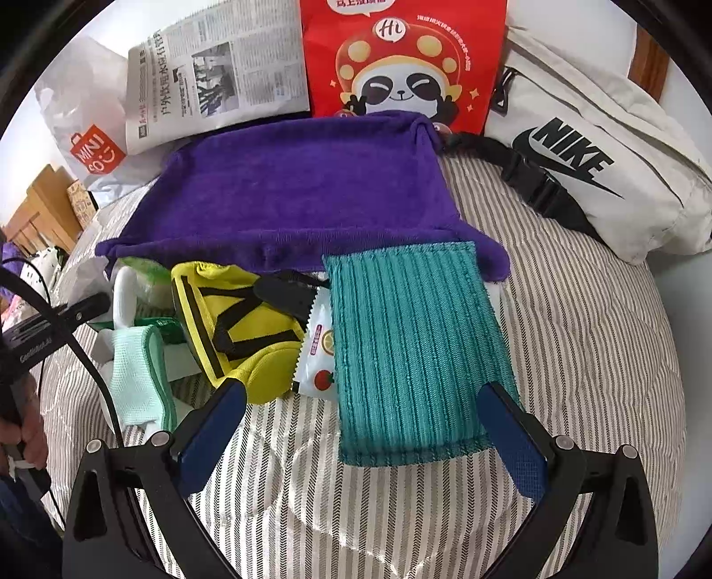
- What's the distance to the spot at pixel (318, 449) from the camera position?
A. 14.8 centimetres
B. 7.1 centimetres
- A.
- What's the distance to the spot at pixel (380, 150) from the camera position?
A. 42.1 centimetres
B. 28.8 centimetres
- B.
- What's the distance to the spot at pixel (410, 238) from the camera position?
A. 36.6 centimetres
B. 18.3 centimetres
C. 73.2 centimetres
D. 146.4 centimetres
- B.
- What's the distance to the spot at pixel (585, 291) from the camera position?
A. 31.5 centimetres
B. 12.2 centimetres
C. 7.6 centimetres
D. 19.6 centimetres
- D.
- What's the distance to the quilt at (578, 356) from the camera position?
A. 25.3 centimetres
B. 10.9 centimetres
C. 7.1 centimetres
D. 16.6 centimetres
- D.
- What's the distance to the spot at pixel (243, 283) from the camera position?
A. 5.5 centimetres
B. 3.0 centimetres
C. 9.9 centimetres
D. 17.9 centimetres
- D.
